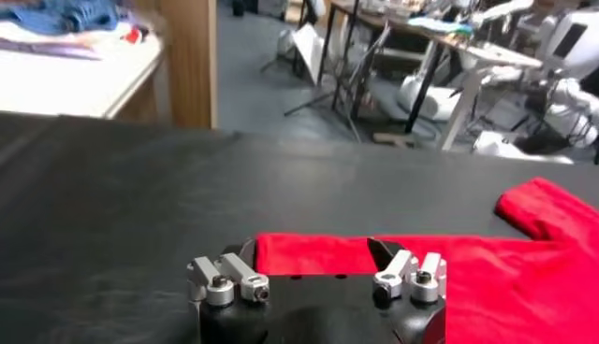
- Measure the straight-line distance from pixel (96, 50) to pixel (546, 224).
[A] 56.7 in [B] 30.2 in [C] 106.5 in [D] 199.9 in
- [B] 30.2 in
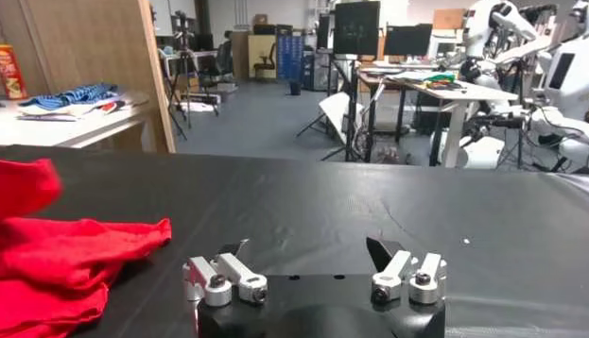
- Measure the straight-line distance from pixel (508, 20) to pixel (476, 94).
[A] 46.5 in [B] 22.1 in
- [A] 46.5 in
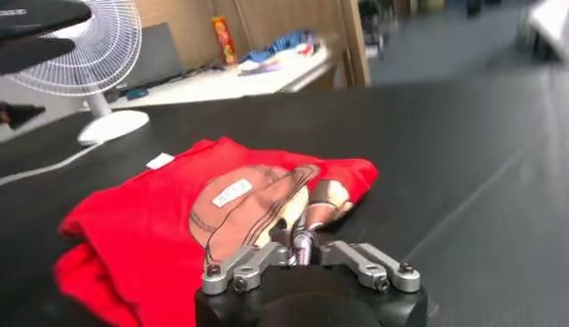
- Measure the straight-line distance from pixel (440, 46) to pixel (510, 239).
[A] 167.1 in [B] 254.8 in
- [A] 167.1 in
